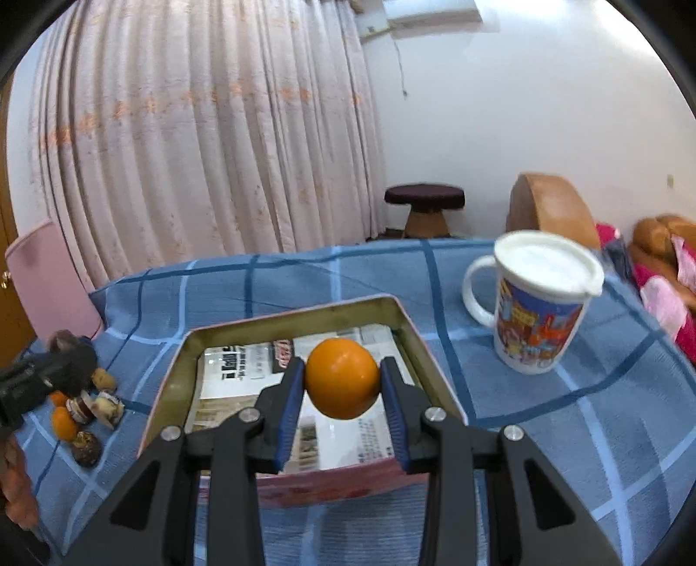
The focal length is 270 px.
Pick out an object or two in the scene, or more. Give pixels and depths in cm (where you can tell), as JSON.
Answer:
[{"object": "open tin box", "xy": [172, 379], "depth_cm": 18.2}, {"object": "blue checked tablecloth", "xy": [304, 278], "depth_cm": 29.6}, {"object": "tall pink kettle", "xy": [47, 278]}, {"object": "lidded white mug", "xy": [537, 304], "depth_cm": 14.8}]

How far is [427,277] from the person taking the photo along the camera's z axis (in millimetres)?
269

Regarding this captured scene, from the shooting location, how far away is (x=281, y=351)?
251 millimetres

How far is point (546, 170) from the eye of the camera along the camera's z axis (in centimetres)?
150.8

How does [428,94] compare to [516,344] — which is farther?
[428,94]

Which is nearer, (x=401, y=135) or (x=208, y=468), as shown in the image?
(x=208, y=468)

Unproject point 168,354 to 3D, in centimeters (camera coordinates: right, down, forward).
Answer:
(-20.3, 6.7, 26.6)

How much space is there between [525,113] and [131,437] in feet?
8.56

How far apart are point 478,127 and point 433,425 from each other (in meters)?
2.44

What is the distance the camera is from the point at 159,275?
34.3 cm

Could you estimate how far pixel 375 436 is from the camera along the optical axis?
0.548 ft

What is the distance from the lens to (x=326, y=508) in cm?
12.6

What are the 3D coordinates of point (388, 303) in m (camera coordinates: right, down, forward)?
(0.044, 0.005, 0.239)

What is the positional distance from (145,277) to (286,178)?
4.300 feet

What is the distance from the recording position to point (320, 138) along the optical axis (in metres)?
1.65

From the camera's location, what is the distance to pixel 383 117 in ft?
6.70

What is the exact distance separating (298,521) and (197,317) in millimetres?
269

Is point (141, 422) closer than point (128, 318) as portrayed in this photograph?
Yes
